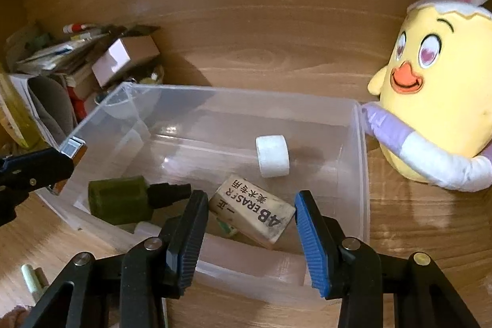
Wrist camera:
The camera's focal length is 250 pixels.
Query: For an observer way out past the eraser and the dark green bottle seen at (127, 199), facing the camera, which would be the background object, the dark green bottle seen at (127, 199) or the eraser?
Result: the eraser
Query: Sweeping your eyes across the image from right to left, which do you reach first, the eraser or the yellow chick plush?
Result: the yellow chick plush
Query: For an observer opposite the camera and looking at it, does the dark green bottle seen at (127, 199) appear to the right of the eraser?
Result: yes
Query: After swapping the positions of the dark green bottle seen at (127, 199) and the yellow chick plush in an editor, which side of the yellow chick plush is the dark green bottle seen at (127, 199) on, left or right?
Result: right
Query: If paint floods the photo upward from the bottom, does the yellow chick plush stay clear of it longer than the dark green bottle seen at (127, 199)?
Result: yes
